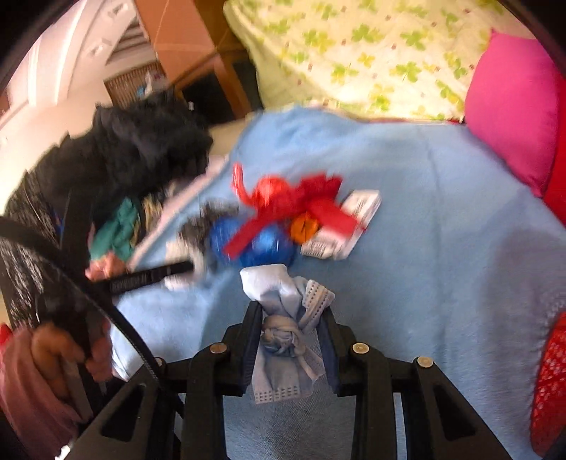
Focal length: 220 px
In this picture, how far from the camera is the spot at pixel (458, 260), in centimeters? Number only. 17.0
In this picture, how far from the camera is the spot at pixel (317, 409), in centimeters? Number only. 13.4
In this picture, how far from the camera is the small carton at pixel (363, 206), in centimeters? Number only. 24.7
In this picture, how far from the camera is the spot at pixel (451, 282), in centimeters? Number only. 16.0
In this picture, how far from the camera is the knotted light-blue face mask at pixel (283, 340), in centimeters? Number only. 10.5
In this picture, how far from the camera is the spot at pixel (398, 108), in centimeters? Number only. 54.5
